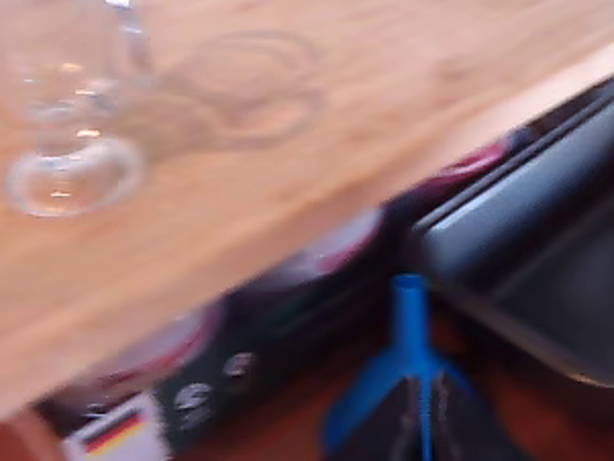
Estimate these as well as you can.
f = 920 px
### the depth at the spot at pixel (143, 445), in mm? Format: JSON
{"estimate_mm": 416}

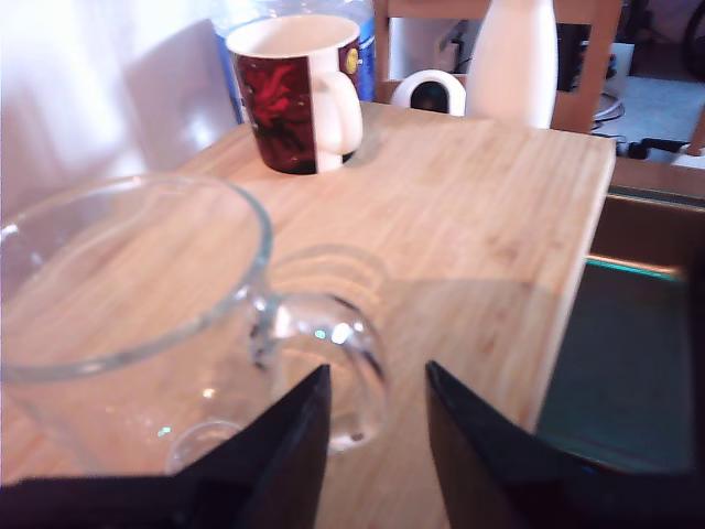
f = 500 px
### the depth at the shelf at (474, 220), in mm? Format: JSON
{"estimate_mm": 287}

